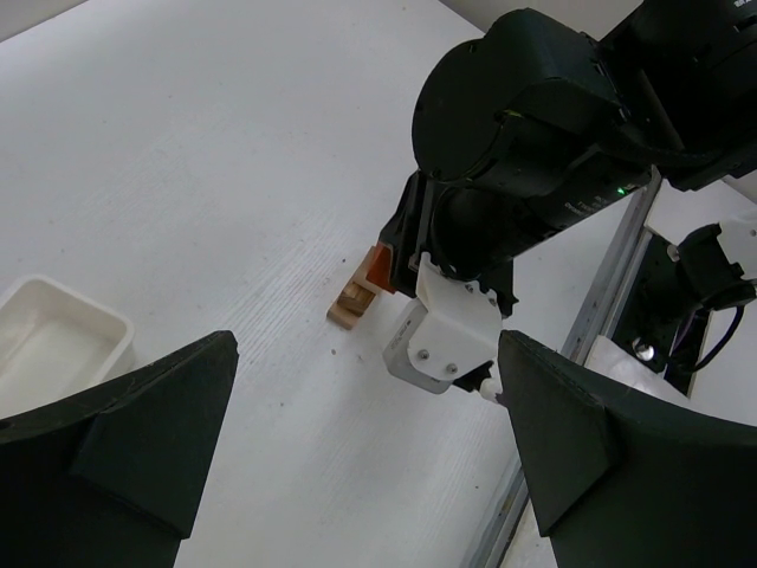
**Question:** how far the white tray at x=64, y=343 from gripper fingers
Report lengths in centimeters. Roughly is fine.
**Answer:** 37 cm

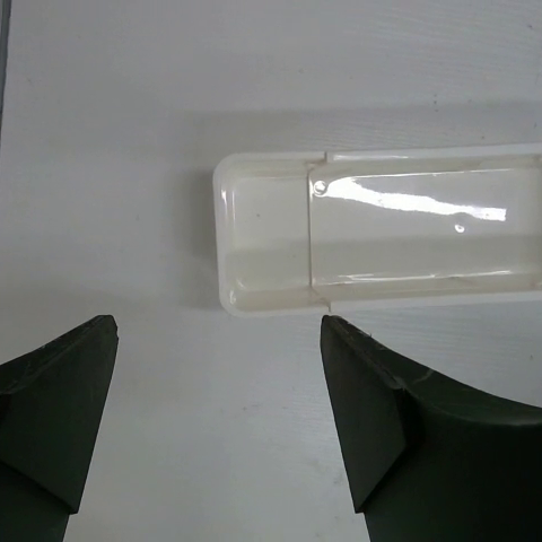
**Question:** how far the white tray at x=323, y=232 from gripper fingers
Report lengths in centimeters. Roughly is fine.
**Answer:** 20 cm

